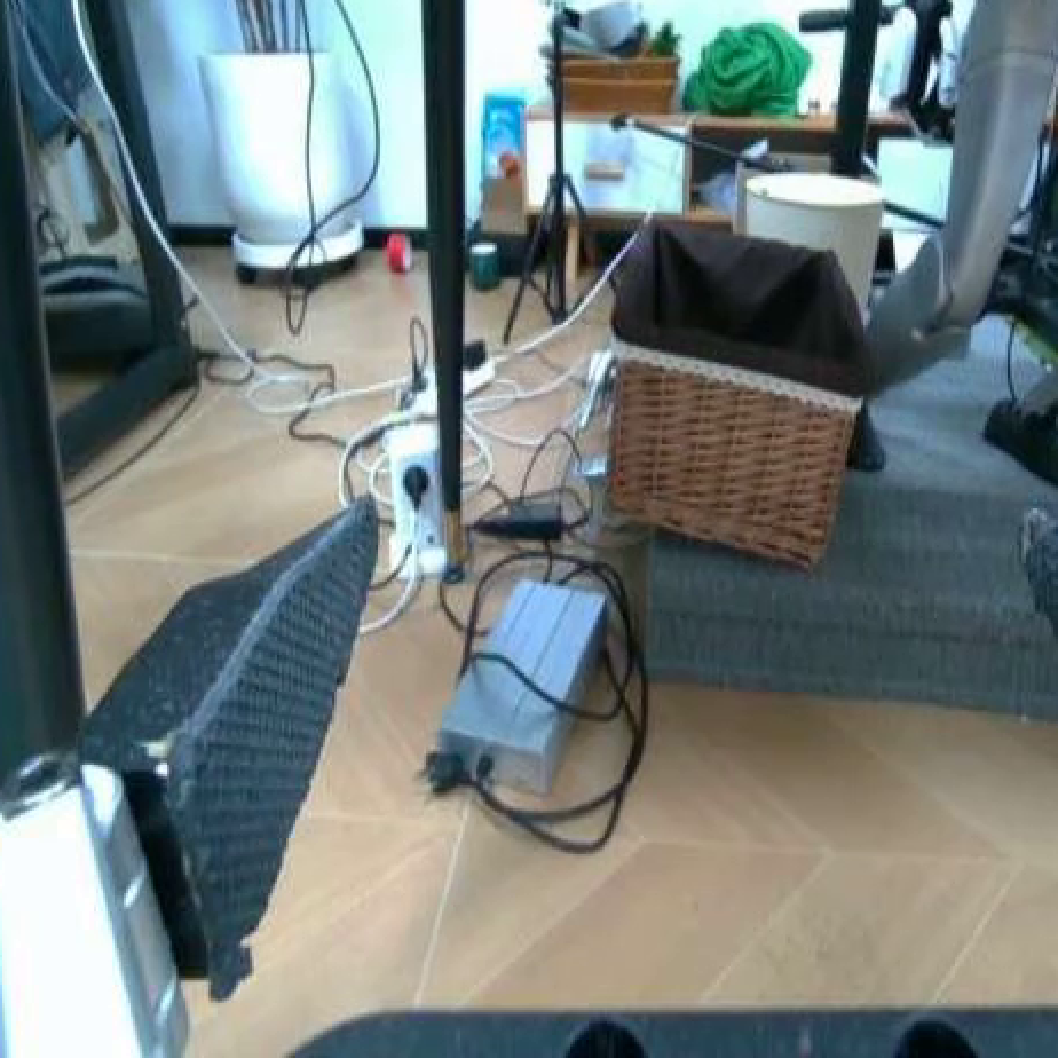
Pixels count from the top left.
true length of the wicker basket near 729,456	28.7 cm.
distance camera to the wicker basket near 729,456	93.3 cm.
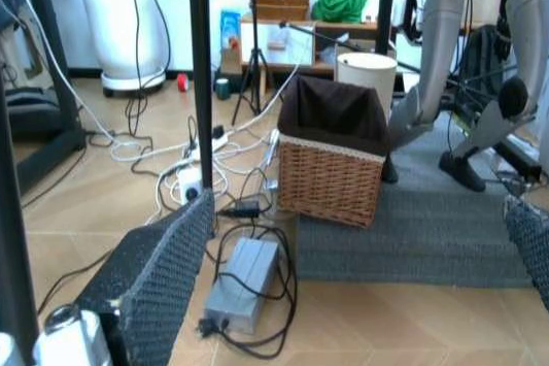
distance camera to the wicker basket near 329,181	97.4 cm.
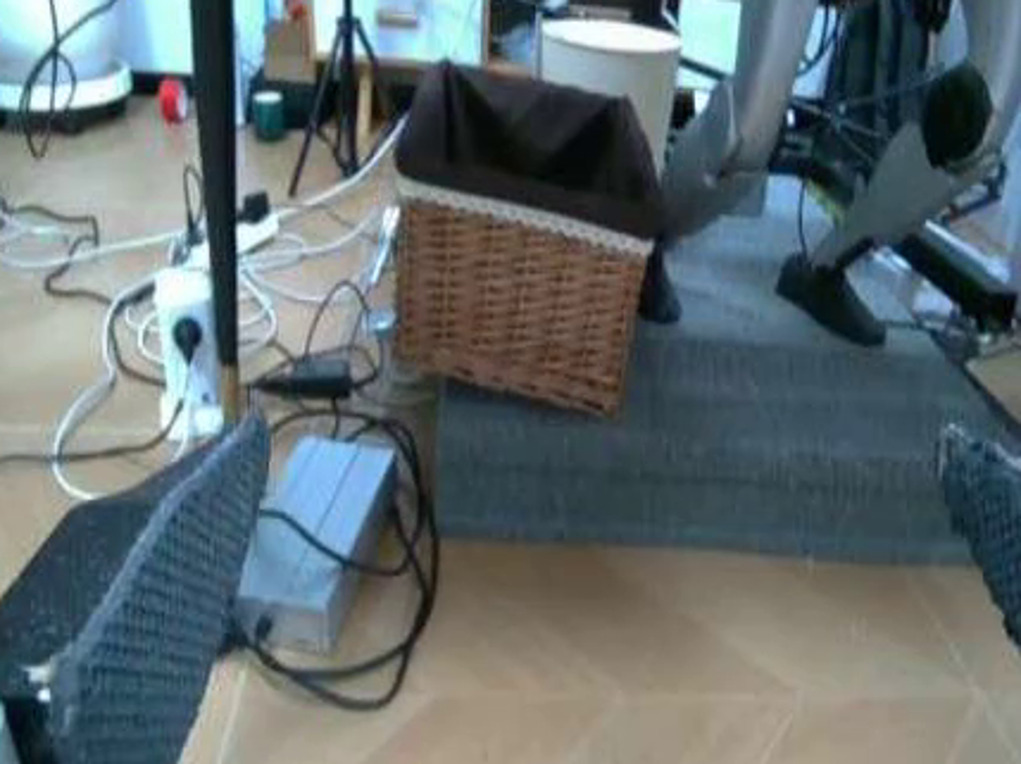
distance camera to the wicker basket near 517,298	93.9 cm.
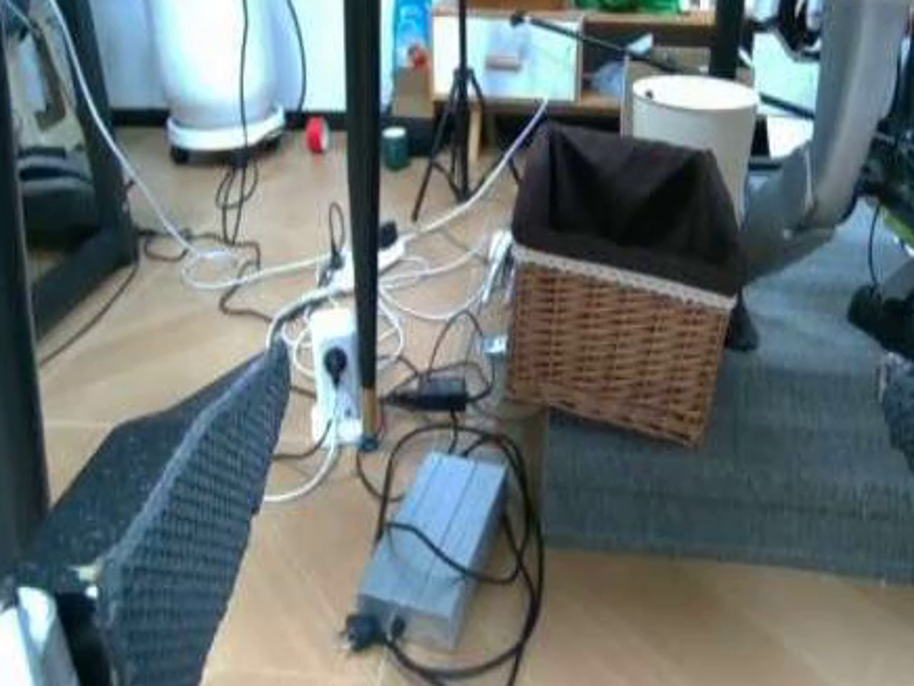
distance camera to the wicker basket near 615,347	95.3 cm.
